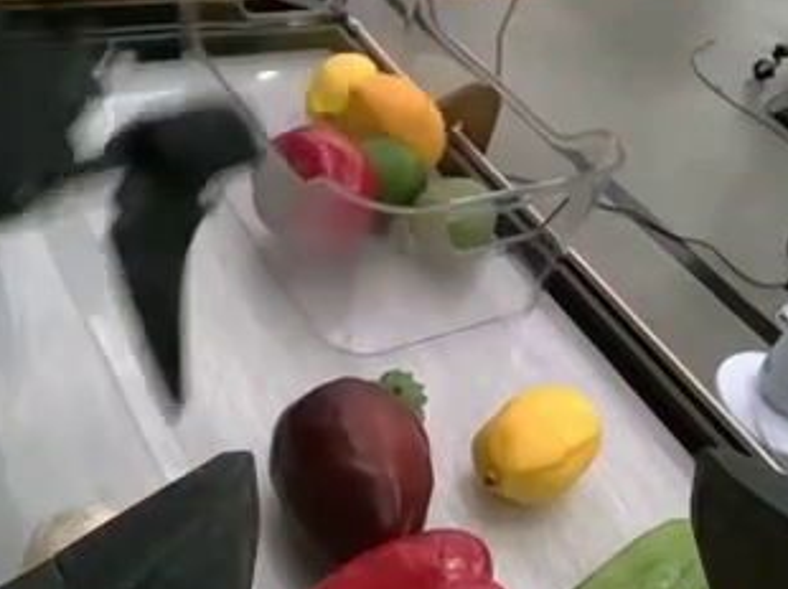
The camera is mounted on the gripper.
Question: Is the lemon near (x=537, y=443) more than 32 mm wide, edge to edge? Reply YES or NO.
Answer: YES

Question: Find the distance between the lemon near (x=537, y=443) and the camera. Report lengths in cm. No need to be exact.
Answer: around 38 cm

